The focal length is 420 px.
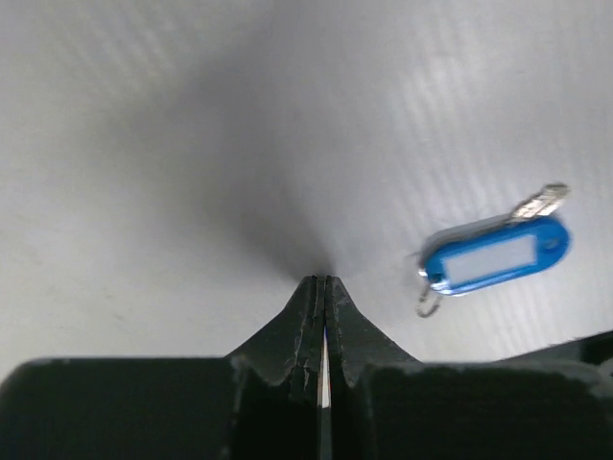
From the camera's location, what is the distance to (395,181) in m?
0.117

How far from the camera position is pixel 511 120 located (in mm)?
105

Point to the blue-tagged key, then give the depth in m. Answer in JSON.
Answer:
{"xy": [493, 256], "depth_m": 0.132}

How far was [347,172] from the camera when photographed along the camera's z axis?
116mm

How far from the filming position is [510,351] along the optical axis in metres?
0.169

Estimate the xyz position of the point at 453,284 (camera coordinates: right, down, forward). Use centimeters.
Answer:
(5.1, 1.9, 14.0)

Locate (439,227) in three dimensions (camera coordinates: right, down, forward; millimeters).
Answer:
(41, -1, 127)

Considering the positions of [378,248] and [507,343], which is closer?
[378,248]

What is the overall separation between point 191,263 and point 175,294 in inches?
0.66

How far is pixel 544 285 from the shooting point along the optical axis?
0.471 ft

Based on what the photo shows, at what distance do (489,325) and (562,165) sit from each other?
7.1cm

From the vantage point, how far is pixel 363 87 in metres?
0.101

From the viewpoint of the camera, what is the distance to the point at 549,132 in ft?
0.348

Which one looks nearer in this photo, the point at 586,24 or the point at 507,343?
the point at 586,24

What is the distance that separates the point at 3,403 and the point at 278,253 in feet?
0.338

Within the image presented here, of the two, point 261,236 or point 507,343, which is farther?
point 507,343

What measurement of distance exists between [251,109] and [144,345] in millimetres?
110

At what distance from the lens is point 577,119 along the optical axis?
10.4 centimetres
